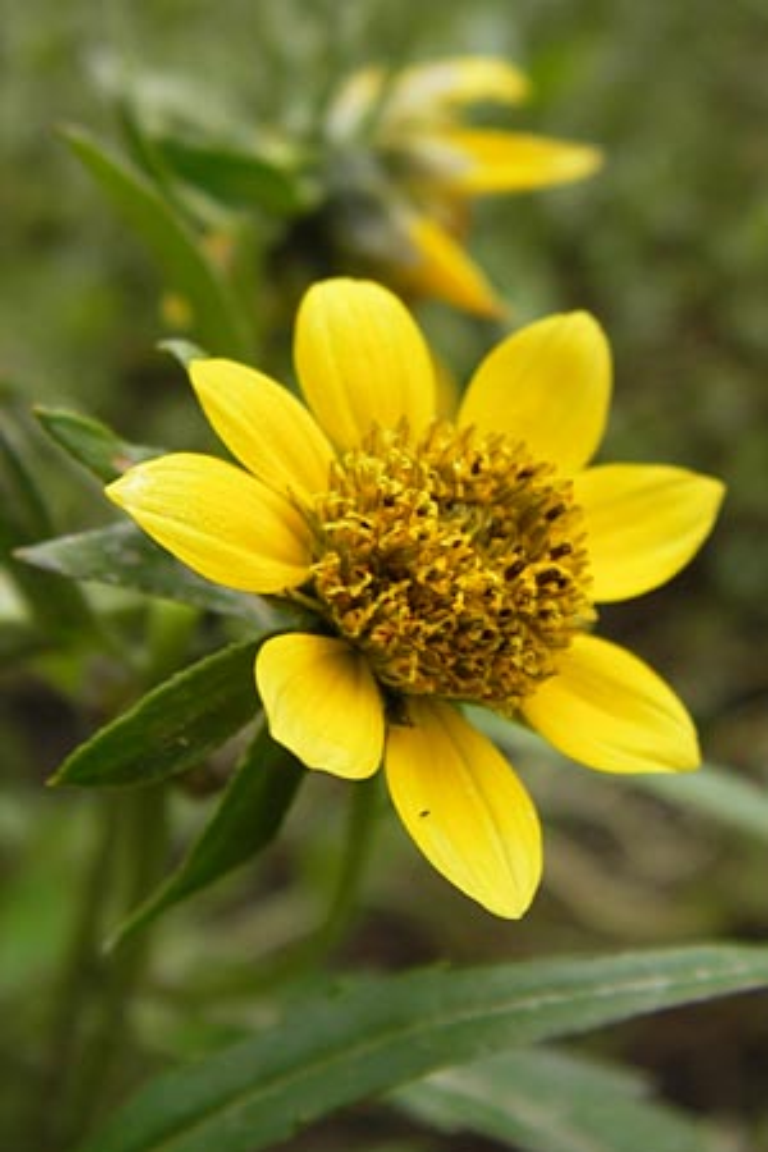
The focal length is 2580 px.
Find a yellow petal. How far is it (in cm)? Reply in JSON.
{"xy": [464, 807], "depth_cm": 16.6}
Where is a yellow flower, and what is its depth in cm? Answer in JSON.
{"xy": [436, 567], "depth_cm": 17.4}
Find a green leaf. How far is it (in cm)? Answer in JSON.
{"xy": [142, 572], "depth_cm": 17.0}
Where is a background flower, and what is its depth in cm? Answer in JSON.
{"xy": [433, 172], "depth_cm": 24.0}
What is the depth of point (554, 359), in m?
0.19
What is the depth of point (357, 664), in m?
0.17
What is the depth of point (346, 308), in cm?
18.0
